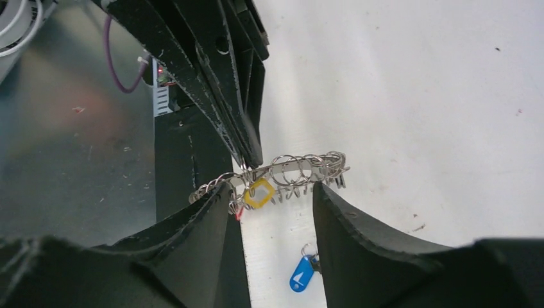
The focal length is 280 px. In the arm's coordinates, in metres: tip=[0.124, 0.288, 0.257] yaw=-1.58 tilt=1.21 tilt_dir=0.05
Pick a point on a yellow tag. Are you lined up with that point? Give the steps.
Yellow tag: pixel (259, 187)
Where the gripper would land if lowered vertically: (300, 226)
Gap right in the picture ≈ -0.018 m
Gap up in the picture ≈ 0.015 m
Picture right, in the arm's axes = (cos(yaw), sin(yaw)) = (cos(-1.58), sin(-1.58)) = (-0.009, -1.000)
Picture up, in the arm's axes = (-sin(yaw), cos(yaw)) = (1.000, -0.009)
Move = gap right * picture right + gap up * picture up = -0.018 * (-0.009, -1.000) + 0.015 * (1.000, -0.009) = (0.015, 0.018) m
New position = tip + move = (0.124, 0.288) + (0.015, 0.018) = (0.139, 0.306) m
Distance to move = sqrt(0.015^2 + 0.018^2) = 0.023 m
Lined up (within 0.02 m)? 0.023 >= 0.02, so no
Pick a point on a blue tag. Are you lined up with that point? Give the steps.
Blue tag: pixel (303, 274)
Where the gripper would land if lowered vertically: (300, 226)
Gap right in the picture ≈ 0.002 m
Gap up in the picture ≈ -0.061 m
Picture right, in the arm's axes = (cos(yaw), sin(yaw)) = (cos(-1.58), sin(-1.58)) = (-0.009, -1.000)
Picture up, in the arm's axes = (-sin(yaw), cos(yaw)) = (1.000, -0.009)
Move = gap right * picture right + gap up * picture up = 0.002 * (-0.009, -1.000) + (-0.061) * (1.000, -0.009) = (-0.061, -0.001) m
New position = tip + move = (0.124, 0.288) + (-0.061, -0.001) = (0.063, 0.287) m
Distance to move = sqrt((-0.061)^2 + (-0.001)^2) = 0.061 m
Lined up (within 0.02 m)? 0.061 >= 0.02, so no
